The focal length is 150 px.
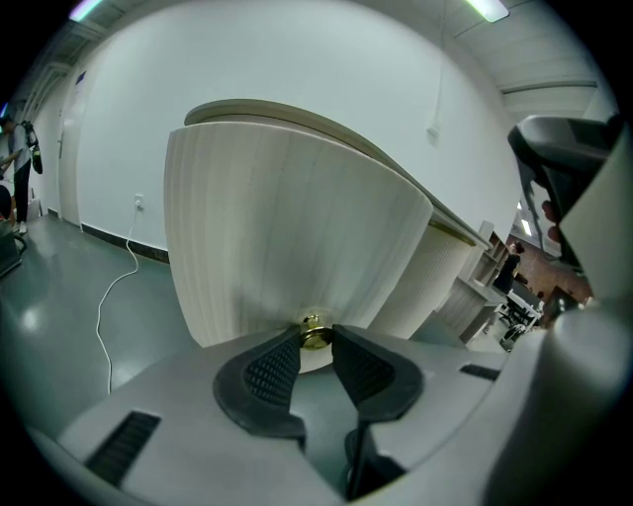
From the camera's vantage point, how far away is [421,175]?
79.6 centimetres

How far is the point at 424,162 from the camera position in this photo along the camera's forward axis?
0.760m

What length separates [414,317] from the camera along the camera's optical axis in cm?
61.4

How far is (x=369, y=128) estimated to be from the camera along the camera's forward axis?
672mm

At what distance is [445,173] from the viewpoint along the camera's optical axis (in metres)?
0.792

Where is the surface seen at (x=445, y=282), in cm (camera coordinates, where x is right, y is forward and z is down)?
(61.3, 56.6, 14.0)

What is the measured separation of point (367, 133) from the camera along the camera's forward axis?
68.1cm

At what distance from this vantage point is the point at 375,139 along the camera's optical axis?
69.7 centimetres

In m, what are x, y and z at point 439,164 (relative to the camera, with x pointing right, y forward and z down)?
(0.858, 0.765, -0.614)

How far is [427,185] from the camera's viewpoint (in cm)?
82.4

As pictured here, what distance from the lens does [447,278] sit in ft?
1.837
